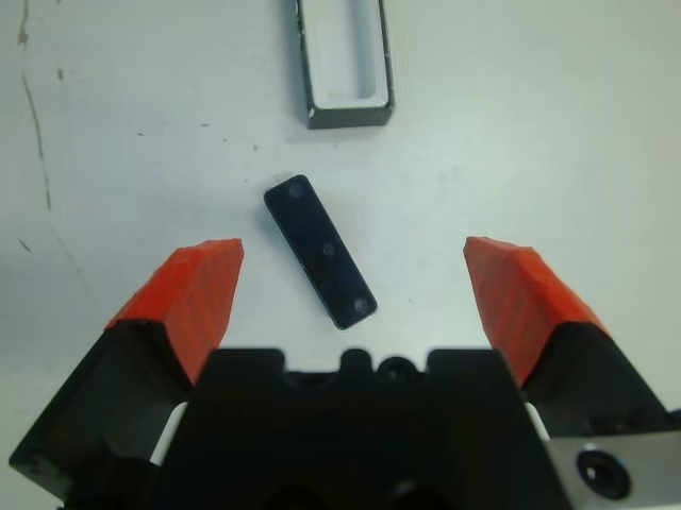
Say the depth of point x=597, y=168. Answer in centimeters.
21 centimeters
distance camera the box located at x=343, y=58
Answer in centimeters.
19 centimeters
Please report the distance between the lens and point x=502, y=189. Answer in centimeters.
20 centimeters
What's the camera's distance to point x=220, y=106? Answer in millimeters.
185 millimeters
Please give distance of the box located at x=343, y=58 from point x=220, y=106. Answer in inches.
3 inches
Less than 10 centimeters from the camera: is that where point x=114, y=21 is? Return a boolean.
False
